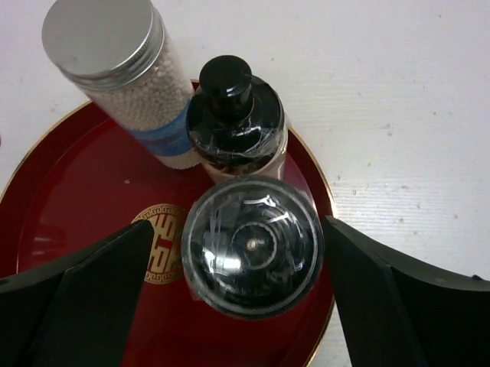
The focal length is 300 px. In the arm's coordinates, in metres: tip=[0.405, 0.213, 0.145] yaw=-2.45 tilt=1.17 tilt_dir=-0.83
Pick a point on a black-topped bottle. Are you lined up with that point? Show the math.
Black-topped bottle: at (232, 115)
Where the gripper would land, going straight down: (236, 225)
Error right in the picture ≈ 0.000 m
Error up in the picture ≈ 0.053 m
Picture right, in the arm's axes = (cos(yaw), sin(yaw)) = (cos(-2.45), sin(-2.45)) = (-0.770, -0.638)
Picture up, in the arm's axes = (-sin(yaw), cos(yaw)) = (0.638, -0.770)
Move = error right * picture right + error up * picture up = 0.000 * (-0.770, -0.638) + 0.053 * (0.638, -0.770) = (0.034, -0.041) m
New position = tip + move = (0.405, 0.213) + (0.034, -0.041) = (0.439, 0.172) m
Distance to move = sqrt(0.034^2 + (-0.041)^2) = 0.053 m
Lined up (within 0.02 m)? 0.053 >= 0.02, so no
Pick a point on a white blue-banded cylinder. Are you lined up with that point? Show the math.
White blue-banded cylinder: at (103, 46)
Where the gripper would land, going straight down: (236, 225)
Error right in the picture ≈ -0.058 m
Error up in the picture ≈ 0.080 m
Picture right, in the arm's axes = (cos(yaw), sin(yaw)) = (cos(-2.45), sin(-2.45)) = (-0.770, -0.638)
Picture up, in the arm's axes = (-sin(yaw), cos(yaw)) = (0.638, -0.770)
Move = error right * picture right + error up * picture up = -0.058 * (-0.770, -0.638) + 0.080 * (0.638, -0.770) = (0.096, -0.025) m
New position = tip + move = (0.405, 0.213) + (0.096, -0.025) = (0.501, 0.188) m
Distance to move = sqrt(0.096^2 + (-0.025)^2) = 0.099 m
Lined up (within 0.02 m)? 0.099 >= 0.02, so no
